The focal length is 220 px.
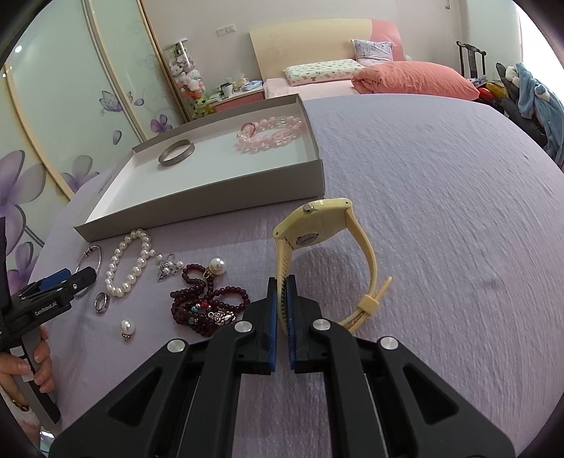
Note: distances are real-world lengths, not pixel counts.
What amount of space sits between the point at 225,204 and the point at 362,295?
0.13 meters

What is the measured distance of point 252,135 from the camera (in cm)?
28.1

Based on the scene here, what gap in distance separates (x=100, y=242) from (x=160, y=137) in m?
0.22

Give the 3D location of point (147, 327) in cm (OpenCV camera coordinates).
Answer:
(-10.3, 7.5, 13.1)

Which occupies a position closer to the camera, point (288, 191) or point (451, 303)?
point (451, 303)

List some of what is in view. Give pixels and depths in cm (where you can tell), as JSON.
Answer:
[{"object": "small ring", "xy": [102, 302]}, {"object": "purple cloth", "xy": [441, 211], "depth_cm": 14.1}, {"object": "pale yellow watch", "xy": [326, 247], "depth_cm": 14.6}]

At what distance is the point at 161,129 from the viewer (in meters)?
1.51

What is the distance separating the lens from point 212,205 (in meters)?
0.18

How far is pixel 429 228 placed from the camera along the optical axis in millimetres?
135

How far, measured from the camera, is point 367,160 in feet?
0.65

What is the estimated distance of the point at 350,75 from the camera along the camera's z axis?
53.16 inches

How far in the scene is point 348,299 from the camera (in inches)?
4.71

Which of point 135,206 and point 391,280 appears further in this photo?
point 135,206

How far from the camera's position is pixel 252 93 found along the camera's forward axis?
1588 millimetres

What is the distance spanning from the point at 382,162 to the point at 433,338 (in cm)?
16.4

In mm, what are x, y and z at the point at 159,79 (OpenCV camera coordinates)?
(-1140, -1395, 1428)

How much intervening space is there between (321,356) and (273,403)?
5.8 cm

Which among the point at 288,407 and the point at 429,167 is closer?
the point at 288,407
